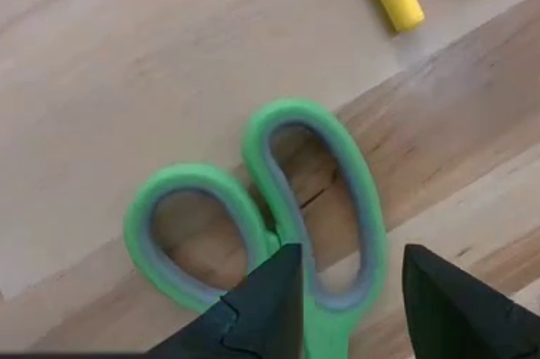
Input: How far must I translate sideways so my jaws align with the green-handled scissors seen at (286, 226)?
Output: Approximately 0.020 metres to the left.
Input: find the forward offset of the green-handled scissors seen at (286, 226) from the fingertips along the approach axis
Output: About 0.029 metres.
